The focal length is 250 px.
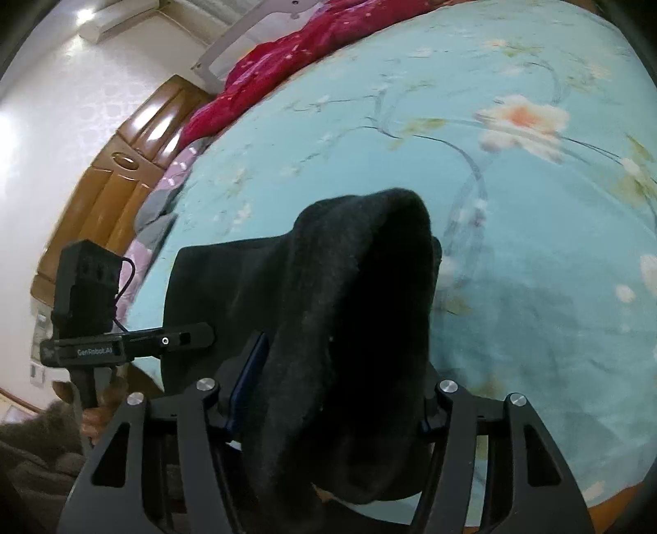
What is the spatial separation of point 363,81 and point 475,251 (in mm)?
413

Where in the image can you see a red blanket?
(288, 54)

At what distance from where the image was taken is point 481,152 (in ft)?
0.546

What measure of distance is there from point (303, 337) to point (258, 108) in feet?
3.126

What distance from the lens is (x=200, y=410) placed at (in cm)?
5.8

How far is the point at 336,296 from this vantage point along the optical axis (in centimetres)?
7.7

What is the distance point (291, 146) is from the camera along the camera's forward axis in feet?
1.328

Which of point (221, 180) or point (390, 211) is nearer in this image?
point (390, 211)

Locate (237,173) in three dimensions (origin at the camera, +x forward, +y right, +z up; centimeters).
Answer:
(52.6, -20.3, 22.7)

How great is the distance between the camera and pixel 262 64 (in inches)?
31.39

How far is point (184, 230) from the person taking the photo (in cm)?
62.8

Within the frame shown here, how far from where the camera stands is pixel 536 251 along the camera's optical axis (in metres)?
0.114

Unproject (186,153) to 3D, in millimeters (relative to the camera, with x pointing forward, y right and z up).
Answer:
(1038, -708, 602)

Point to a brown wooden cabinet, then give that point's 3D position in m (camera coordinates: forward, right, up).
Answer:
(123, 173), at (1.014, -1.156, 0.563)

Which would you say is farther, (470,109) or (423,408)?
(470,109)

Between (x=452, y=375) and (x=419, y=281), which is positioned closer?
(x=419, y=281)

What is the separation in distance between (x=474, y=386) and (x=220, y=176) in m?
0.703

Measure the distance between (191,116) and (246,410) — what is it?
77.93 inches

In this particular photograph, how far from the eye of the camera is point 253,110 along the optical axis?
79.9 centimetres
